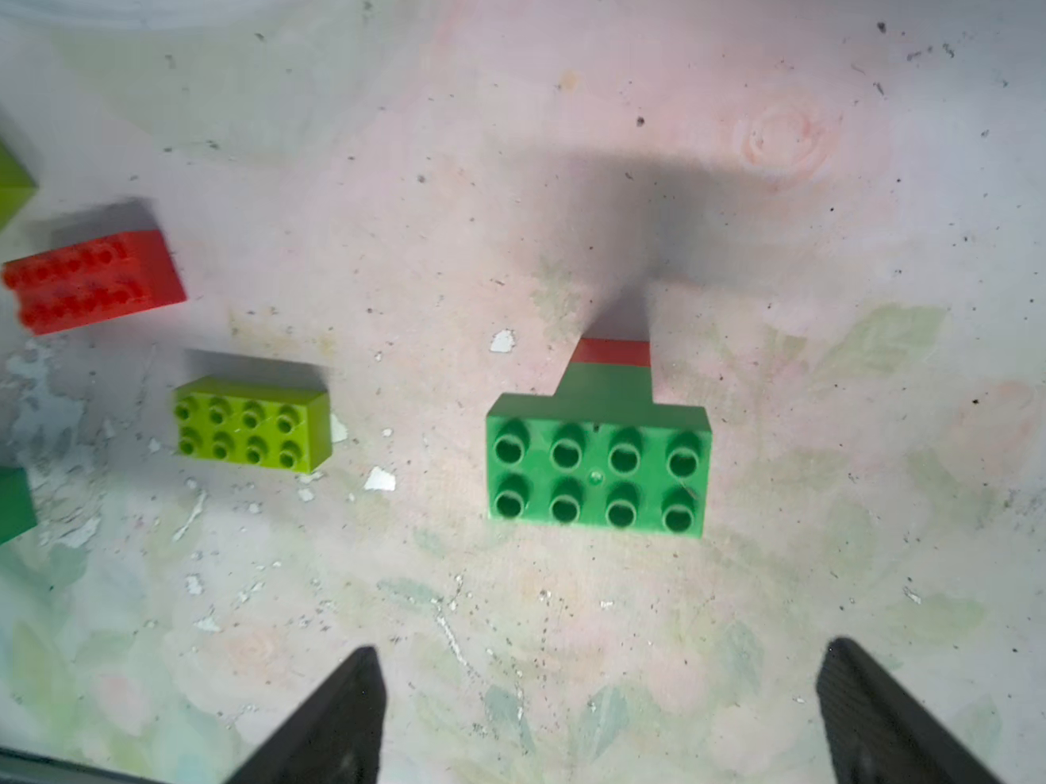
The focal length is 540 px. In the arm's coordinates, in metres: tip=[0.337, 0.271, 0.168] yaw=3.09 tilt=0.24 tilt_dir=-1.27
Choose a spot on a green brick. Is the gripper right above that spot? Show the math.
Green brick: at (259, 426)
Going straight down, the gripper lands at: (611, 505)
Error right in the picture: about -0.166 m
Error up in the picture: about -0.016 m (measured in the arm's xy plane; from this camera angle, the point appears above the landing spot)
Picture right, in the arm's axes = (cos(yaw), sin(yaw)) = (cos(3.09), sin(3.09)) = (-0.999, 0.052)
Picture up, in the arm's axes = (-sin(yaw), cos(yaw)) = (-0.052, -0.999)
Move = error right * picture right + error up * picture up = -0.166 * (-0.999, 0.052) + (-0.016) * (-0.052, -0.999) = (0.167, 0.007) m
New position = tip + move = (0.337, 0.271) + (0.167, 0.007) = (0.504, 0.278) m
Length of the move = sqrt(0.167^2 + 0.007^2) = 0.167 m
Lined up (within 0.02 m)? 0.167 >= 0.02, so no
